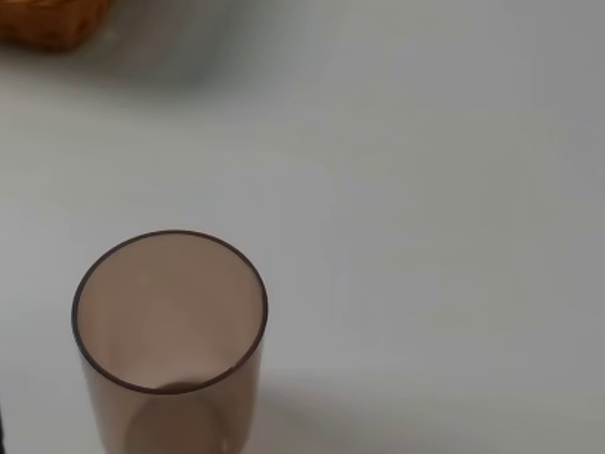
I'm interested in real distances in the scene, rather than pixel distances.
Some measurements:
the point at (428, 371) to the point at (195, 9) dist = 29 centimeters
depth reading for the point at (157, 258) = 34 centimeters
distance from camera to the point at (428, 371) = 42 centimeters
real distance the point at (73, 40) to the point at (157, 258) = 23 centimeters
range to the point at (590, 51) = 58 centimeters
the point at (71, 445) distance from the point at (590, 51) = 40 centimeters
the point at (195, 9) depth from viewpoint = 57 centimeters
